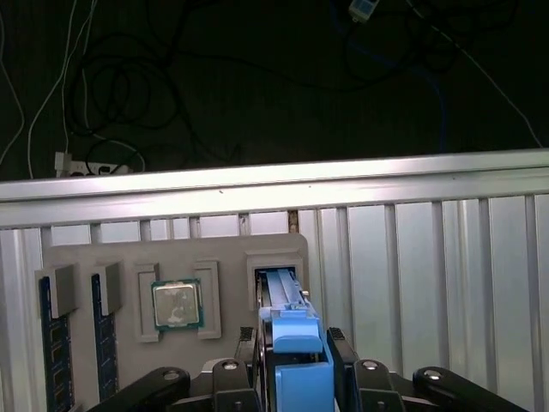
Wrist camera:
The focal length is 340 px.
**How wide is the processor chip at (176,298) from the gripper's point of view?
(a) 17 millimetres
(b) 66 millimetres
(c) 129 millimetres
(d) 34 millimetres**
(d)

